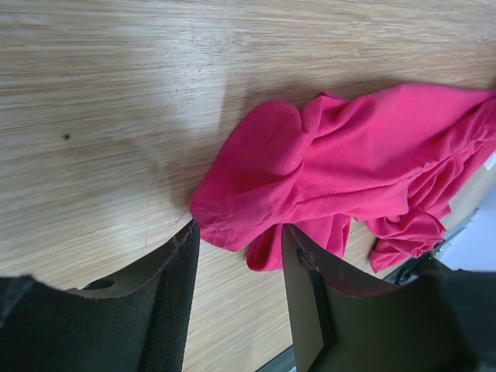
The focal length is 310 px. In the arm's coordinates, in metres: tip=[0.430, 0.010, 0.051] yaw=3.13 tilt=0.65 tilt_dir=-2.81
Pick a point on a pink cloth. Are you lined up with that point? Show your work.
Pink cloth: at (383, 159)
Going straight down, the gripper lands at: (236, 219)
Offset right in the image ≈ 0.145 m
Offset up in the image ≈ -0.024 m, after correcting for the viewing angle (in raw pixels, the point is above the landing spot)
Image right, in the arm's axes = (cos(yaw), sin(yaw)) = (cos(3.13), sin(3.13)) = (-1.000, 0.012)
Image up, in the arm's axes = (-sin(yaw), cos(yaw)) = (-0.012, -1.000)
Move = offset right × image right + offset up × image up = 0.145 × (-1.000, 0.012) + (-0.024) × (-0.012, -1.000) = (-0.145, 0.026) m
New position = tip + move = (0.430, 0.010) + (-0.145, 0.026) = (0.285, 0.036) m
Length of the move = √((-0.145)² + 0.026²) = 0.147 m
Lined up (within 0.02 m)? 0.147 ≥ 0.02, so no
